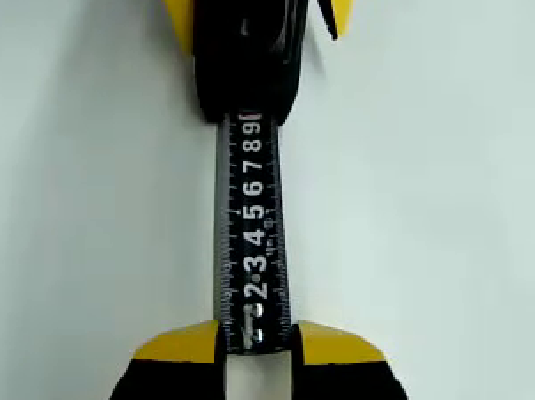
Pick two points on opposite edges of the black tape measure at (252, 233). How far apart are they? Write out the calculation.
Real size ≈ 2.3 cm
Edge pixels: (218, 233), (284, 233)
Size in the image = 284 - 218 = 66 px
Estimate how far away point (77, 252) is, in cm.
13.8
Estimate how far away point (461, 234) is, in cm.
15.2
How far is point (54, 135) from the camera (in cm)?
16.8
